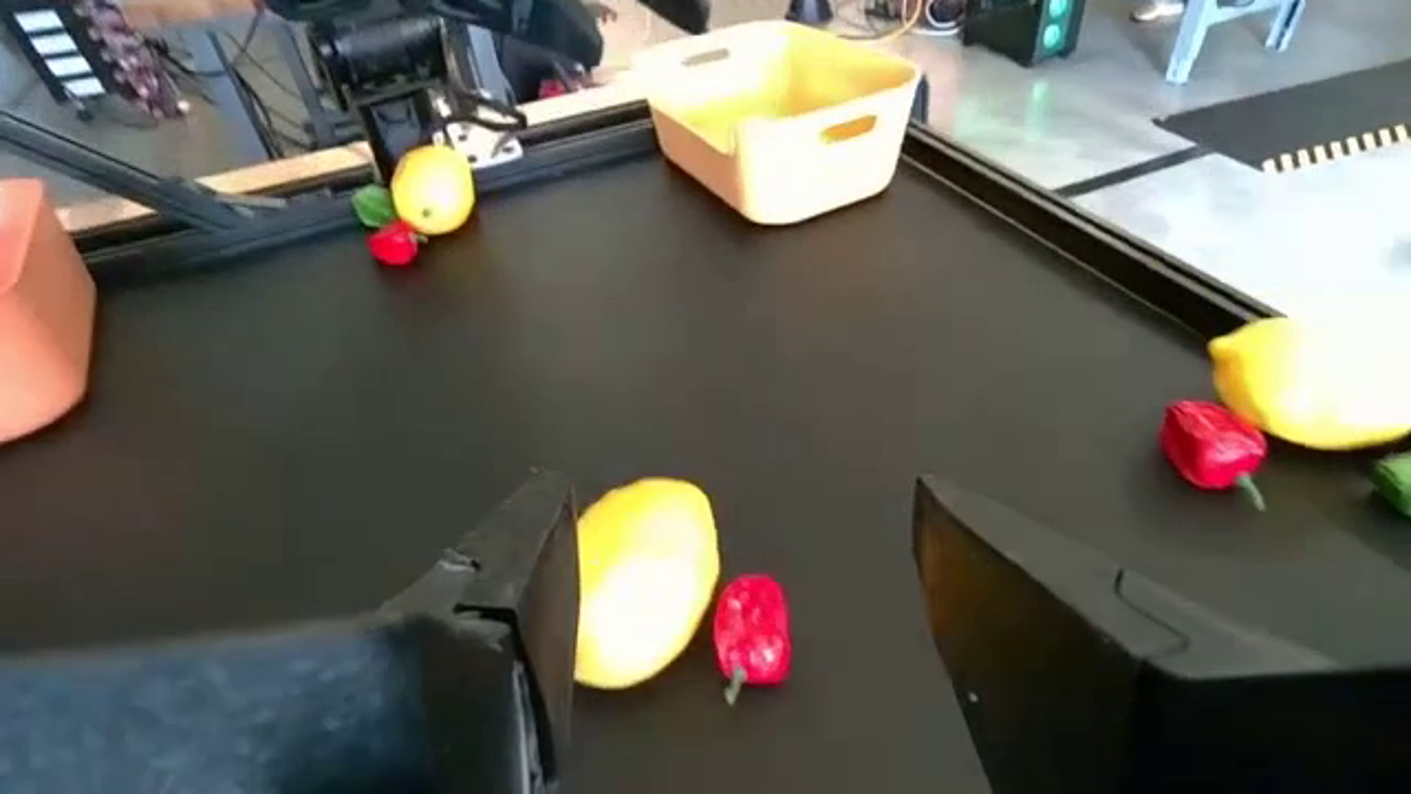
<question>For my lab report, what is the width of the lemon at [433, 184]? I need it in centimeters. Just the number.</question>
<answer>5.5</answer>
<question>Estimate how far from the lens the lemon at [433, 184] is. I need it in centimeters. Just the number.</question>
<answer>50.2</answer>
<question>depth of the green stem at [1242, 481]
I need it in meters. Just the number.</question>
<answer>0.289</answer>
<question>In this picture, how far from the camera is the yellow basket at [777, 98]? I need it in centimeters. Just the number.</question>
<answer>62.8</answer>
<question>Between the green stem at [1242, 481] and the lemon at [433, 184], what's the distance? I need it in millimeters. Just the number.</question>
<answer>497</answer>
